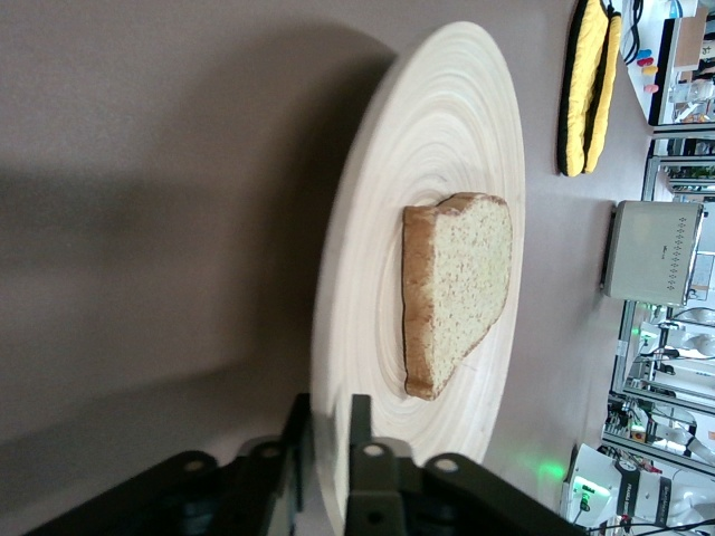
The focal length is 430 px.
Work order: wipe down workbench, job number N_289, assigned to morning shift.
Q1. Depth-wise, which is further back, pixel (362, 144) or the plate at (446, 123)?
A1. In this photo, of pixel (362, 144) and the plate at (446, 123), the more distant one is the plate at (446, 123).

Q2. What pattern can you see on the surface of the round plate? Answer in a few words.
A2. Concentric wood-grain-like rings

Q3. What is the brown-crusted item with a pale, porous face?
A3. It is a slice of bread.

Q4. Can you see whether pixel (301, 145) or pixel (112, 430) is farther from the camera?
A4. Measured from the camera, the farther of pixel (301, 145) and pixel (112, 430) is pixel (301, 145).

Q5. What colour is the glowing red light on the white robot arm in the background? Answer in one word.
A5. Green

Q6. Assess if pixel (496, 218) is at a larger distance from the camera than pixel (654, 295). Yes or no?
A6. no

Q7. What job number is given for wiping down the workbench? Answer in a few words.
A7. Job number N_289

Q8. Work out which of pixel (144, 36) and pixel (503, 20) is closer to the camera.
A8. Looking at pixel (144, 36) and pixel (503, 20), what sits nearer the lens is pixel (144, 36).

